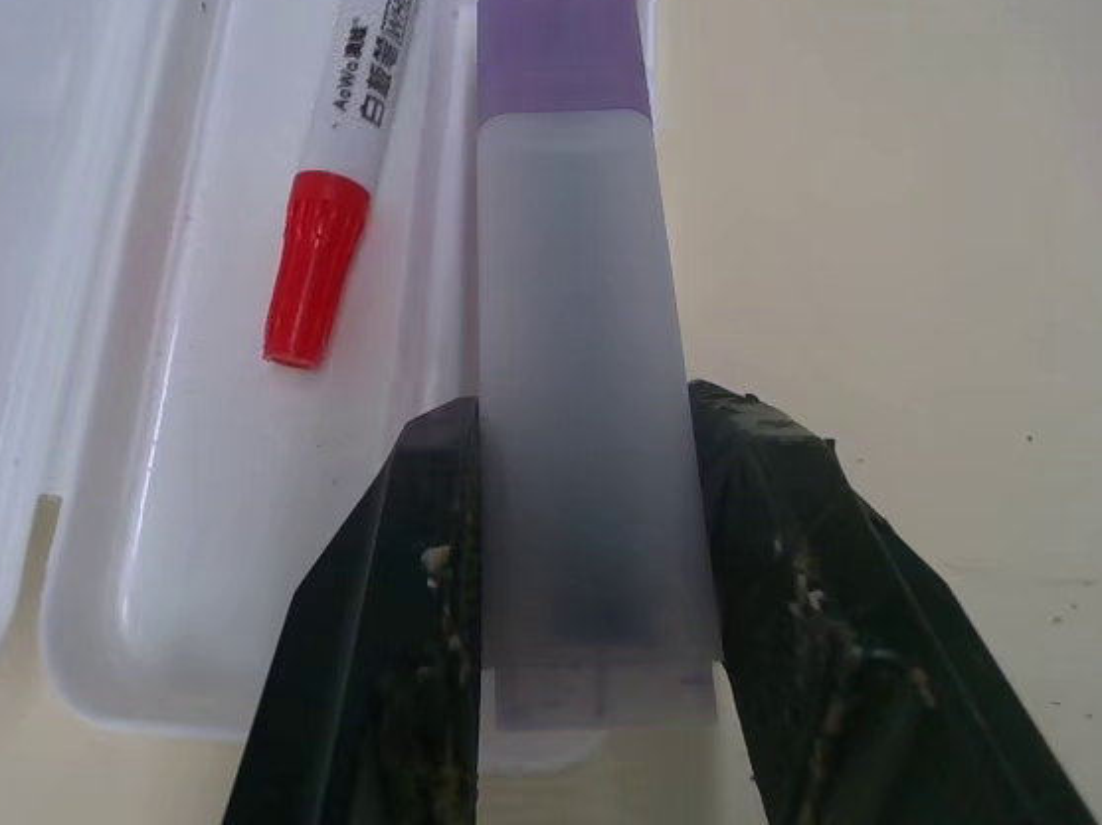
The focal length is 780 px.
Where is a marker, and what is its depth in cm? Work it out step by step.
Location: (353, 111)
Endpoints: (314, 107), (389, 127)
Span in the image = √((389 - 314)² + (127 - 107)²) = 78 px
True span ≈ 1.3 cm
Distance from the camera = focal length · true span / span in the image = 780 · 1.3 / 78 = 13.0 cm
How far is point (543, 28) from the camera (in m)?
0.121
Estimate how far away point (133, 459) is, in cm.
13.0
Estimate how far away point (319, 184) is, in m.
0.125
